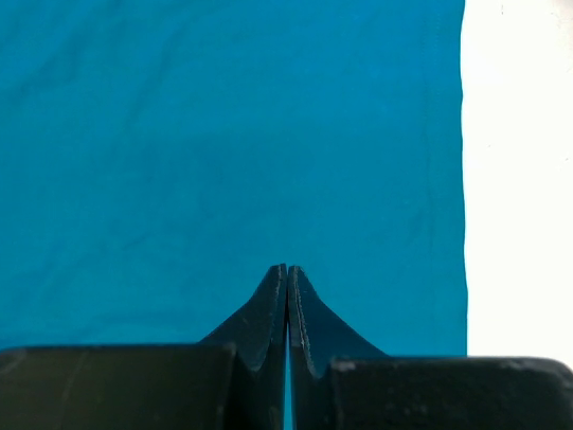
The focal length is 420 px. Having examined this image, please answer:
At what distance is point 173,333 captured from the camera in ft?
0.854

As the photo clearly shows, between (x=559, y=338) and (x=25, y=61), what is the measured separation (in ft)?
1.194

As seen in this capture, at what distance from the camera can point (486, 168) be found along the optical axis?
24.5cm

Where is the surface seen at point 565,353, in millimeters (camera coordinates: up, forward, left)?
(-92, 271, -186)

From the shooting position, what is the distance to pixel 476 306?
0.262m

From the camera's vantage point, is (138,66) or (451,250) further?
(451,250)

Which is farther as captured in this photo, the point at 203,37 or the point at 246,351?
the point at 203,37

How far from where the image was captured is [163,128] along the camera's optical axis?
236mm

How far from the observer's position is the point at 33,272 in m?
0.249

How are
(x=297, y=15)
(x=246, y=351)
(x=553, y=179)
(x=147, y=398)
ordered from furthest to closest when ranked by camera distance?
(x=553, y=179)
(x=297, y=15)
(x=246, y=351)
(x=147, y=398)

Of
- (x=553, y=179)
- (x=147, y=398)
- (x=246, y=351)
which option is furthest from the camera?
(x=553, y=179)

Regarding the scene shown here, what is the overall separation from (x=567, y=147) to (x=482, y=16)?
92 millimetres

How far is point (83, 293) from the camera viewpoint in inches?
9.96

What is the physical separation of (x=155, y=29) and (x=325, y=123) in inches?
4.13

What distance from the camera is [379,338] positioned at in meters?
0.264

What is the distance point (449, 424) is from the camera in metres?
0.029

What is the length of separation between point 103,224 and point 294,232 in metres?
0.113

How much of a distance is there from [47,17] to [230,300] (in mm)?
186

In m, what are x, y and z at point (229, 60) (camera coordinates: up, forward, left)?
(0.084, 0.230, 0.031)

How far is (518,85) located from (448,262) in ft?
0.360

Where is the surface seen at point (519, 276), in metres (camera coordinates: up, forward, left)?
(-0.039, 0.259, -0.147)

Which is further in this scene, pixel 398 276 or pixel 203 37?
pixel 398 276

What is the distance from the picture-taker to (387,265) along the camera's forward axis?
0.254m
